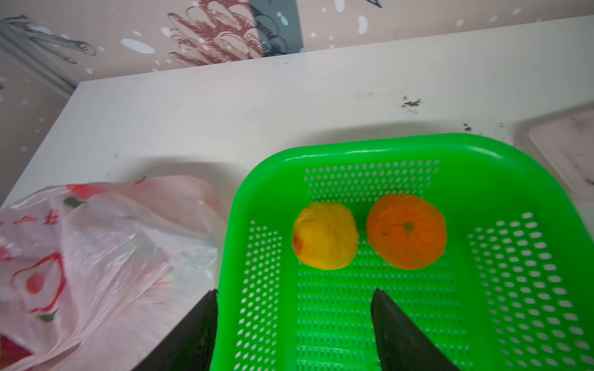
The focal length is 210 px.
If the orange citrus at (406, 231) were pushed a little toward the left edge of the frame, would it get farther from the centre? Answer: No.
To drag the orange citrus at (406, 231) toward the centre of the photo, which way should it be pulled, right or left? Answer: Left.
